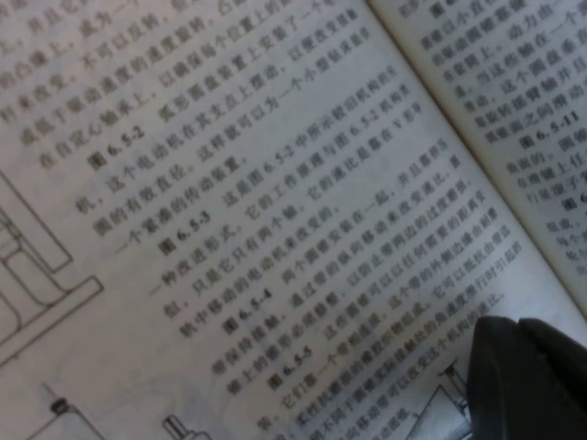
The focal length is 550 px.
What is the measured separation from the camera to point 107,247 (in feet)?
0.314

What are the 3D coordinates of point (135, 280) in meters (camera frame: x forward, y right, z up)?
(0.097, -0.027, -0.009)

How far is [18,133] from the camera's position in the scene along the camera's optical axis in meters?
0.092

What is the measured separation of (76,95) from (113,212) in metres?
0.021

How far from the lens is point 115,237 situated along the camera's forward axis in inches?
3.78

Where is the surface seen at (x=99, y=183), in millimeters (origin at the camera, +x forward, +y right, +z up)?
(96, -33, 8)

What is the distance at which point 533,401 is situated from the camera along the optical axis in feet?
0.266

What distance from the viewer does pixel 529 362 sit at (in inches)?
3.64

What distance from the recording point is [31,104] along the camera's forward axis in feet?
0.304

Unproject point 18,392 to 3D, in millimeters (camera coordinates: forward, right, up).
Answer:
(91, -44, -27)

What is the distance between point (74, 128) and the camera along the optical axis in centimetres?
9.5

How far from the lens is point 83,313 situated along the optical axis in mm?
94

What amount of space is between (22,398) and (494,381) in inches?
3.06

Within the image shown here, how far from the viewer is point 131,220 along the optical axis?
97 mm

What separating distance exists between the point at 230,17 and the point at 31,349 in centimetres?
6.8

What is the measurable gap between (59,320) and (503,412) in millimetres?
71

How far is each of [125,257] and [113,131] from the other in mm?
22

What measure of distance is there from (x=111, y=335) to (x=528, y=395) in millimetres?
67
